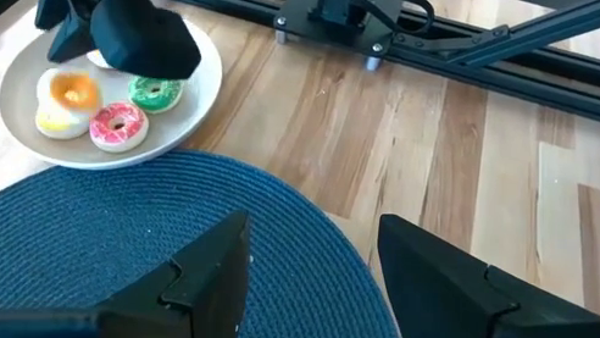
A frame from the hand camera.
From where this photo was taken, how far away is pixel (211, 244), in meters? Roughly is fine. 0.08 meters
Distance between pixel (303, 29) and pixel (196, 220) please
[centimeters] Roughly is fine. 24 centimeters
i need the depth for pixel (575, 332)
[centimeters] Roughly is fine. 5 centimeters
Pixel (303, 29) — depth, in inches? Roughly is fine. 17 inches
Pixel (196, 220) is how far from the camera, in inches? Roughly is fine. 13 inches
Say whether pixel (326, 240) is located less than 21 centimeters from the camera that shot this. No
